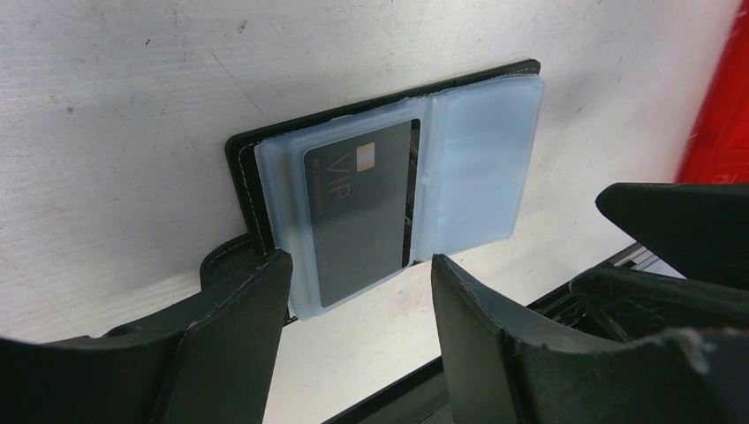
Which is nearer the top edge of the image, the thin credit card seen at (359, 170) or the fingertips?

the thin credit card seen at (359, 170)

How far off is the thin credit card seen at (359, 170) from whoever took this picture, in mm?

152

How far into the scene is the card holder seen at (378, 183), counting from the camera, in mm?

162

